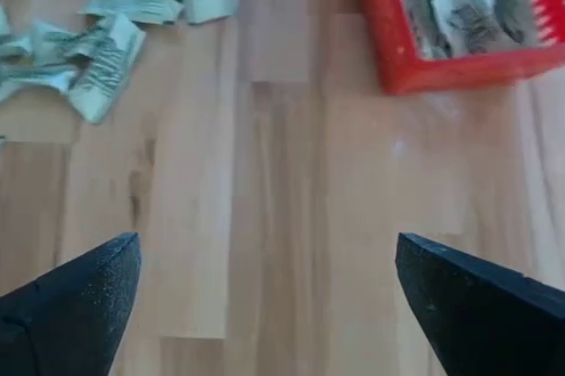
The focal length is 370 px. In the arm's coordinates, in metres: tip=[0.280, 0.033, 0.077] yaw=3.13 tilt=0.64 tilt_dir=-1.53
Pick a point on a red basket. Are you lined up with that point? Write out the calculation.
Red basket: at (504, 70)
Spot straight below the gripper: (265, 265)
Gap right in the picture ≈ 0.124 m
Gap up in the picture ≈ 0.097 m
Picture right, in the arm's axes = (cos(yaw), sin(yaw)) = (cos(3.13), sin(3.13)) = (-1.000, 0.012)
Picture up, in the arm's axes = (-sin(yaw), cos(yaw)) = (-0.012, -1.000)
Move = gap right * picture right + gap up * picture up = 0.124 * (-1.000, 0.012) + 0.097 * (-0.012, -1.000) = (-0.125, -0.096) m
Goal = tip + move = (0.280, 0.033) + (-0.125, -0.096) = (0.155, -0.063) m
Distance to move = sqrt((-0.125)^2 + (-0.096)^2) = 0.158 m
Lined up (within 0.02 m)? 0.158 >= 0.02, so no
